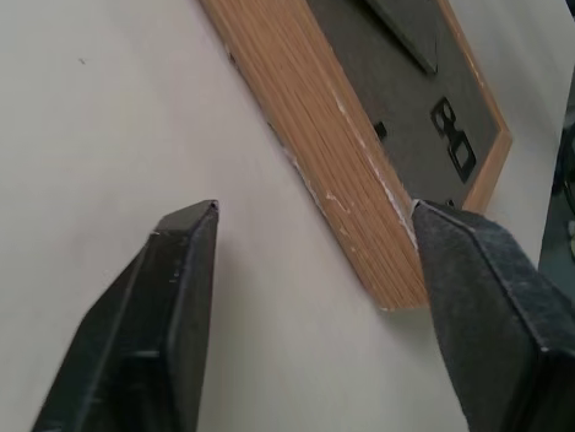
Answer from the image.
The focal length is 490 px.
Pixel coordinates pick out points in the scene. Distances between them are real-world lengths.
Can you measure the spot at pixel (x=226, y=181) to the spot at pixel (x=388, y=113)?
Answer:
2.3 inches.
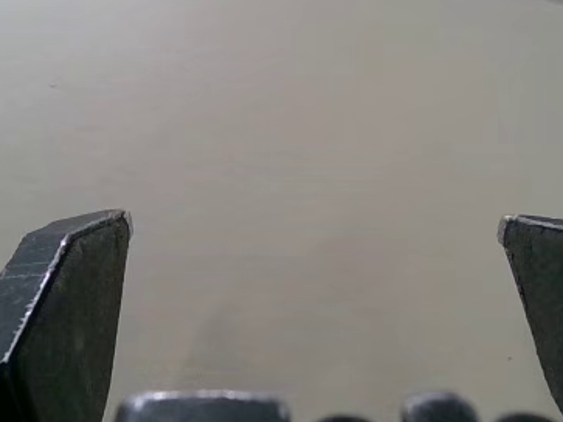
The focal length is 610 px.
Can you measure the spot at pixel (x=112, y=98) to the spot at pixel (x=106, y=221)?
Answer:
3.9 inches.
